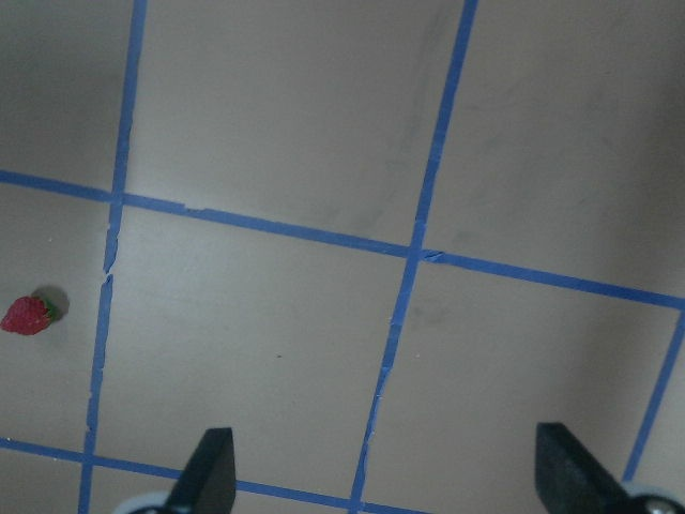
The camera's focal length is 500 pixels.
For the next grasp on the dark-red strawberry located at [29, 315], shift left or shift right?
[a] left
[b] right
a
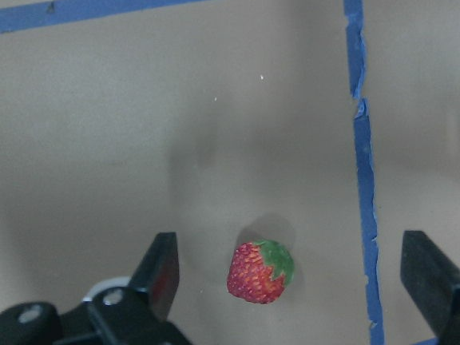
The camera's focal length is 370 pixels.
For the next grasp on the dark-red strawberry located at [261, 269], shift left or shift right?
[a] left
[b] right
a
